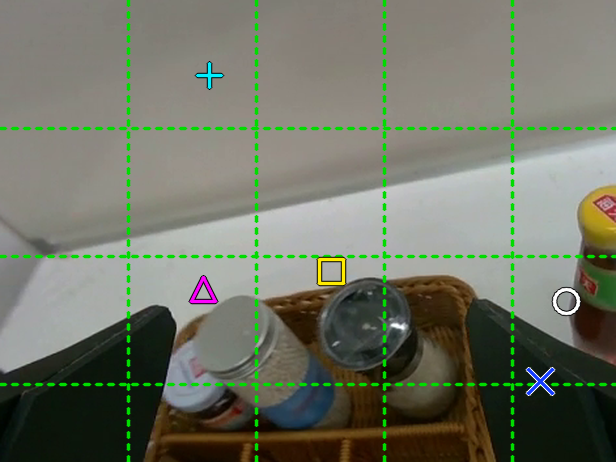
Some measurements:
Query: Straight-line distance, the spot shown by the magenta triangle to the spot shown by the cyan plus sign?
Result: approx. 24.7cm
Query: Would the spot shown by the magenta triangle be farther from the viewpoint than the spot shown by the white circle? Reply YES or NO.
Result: YES
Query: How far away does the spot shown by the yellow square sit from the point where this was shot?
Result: approx. 55.3cm
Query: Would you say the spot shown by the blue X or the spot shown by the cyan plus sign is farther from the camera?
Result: the spot shown by the cyan plus sign
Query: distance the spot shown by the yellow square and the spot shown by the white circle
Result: approx. 23.6cm
